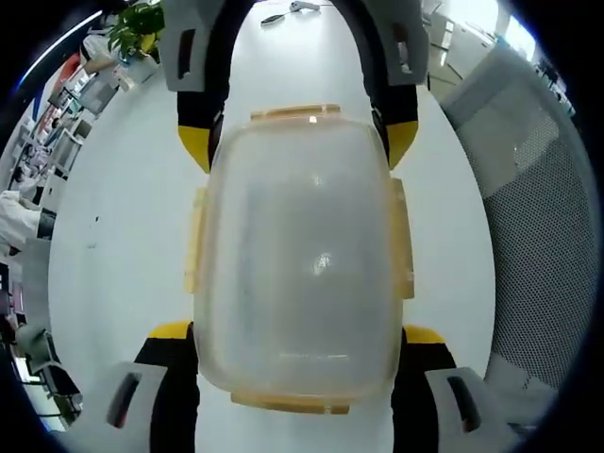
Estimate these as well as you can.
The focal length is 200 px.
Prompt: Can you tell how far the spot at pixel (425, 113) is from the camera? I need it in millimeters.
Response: 191 mm

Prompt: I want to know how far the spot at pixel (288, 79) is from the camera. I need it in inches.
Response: 9.2 in

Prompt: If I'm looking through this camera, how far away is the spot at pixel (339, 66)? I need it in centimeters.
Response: 23.2 cm

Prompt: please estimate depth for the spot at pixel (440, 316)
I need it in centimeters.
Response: 13.5 cm

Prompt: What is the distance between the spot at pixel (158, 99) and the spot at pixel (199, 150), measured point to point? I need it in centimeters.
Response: 42.7 cm

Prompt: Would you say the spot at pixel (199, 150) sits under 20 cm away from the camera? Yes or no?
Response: yes

